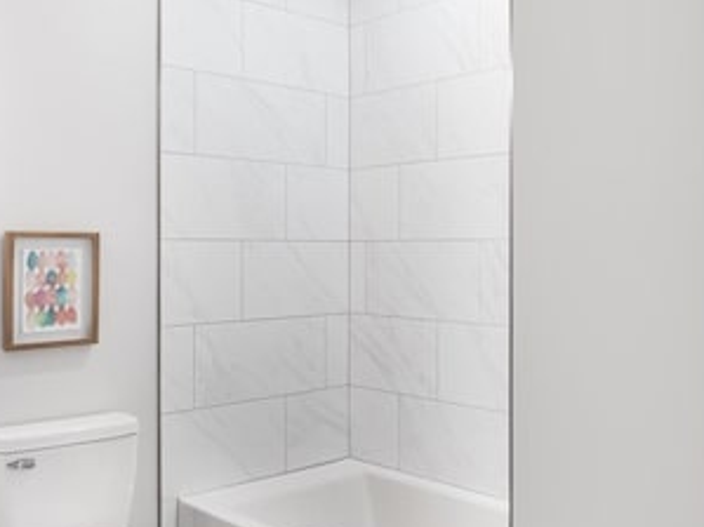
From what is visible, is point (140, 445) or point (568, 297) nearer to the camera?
point (568, 297)

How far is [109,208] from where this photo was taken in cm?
262

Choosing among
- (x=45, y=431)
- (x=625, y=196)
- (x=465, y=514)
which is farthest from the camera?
(x=465, y=514)

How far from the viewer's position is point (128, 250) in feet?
8.76

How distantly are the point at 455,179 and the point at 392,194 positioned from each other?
311 mm

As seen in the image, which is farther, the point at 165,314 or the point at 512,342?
the point at 165,314

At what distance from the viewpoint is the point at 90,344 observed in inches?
101

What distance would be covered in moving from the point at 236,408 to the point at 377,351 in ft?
1.98

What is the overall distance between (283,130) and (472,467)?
1392 mm

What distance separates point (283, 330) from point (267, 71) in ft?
3.17

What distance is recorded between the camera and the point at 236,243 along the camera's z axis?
9.63ft

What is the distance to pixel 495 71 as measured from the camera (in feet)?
9.13

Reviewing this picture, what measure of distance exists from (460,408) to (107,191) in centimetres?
141

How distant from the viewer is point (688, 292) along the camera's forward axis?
3.58 ft

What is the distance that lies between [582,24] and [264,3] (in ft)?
6.60

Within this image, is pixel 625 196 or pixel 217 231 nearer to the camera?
pixel 625 196

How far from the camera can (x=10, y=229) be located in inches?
94.3

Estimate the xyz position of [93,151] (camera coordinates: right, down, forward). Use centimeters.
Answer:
(-83, -36, 258)

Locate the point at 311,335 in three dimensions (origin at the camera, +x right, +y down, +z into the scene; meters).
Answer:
(-0.16, 0.28, 3.18)

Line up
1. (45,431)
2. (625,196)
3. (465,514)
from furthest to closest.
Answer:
(465,514)
(45,431)
(625,196)

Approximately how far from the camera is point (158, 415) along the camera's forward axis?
8.98 feet

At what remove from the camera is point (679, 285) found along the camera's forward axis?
3.61 ft

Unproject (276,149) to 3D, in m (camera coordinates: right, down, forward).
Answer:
(-0.28, -0.43, 3.05)
